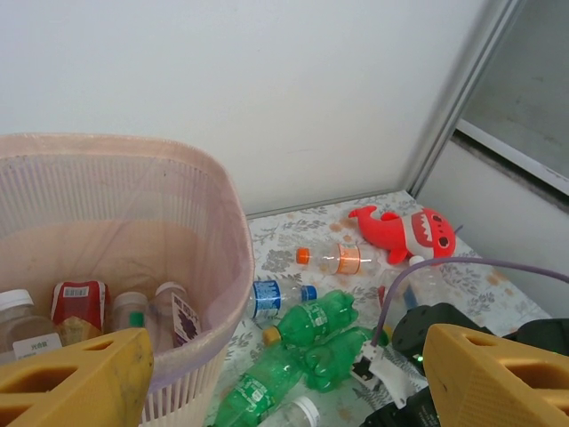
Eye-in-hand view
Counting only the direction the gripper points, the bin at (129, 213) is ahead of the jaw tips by 28.8 centimeters.
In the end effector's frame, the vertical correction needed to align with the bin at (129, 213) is 9.8 centimeters down.
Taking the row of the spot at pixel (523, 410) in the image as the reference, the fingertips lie above it.
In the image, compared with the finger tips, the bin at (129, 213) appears higher.
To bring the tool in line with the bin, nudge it left.
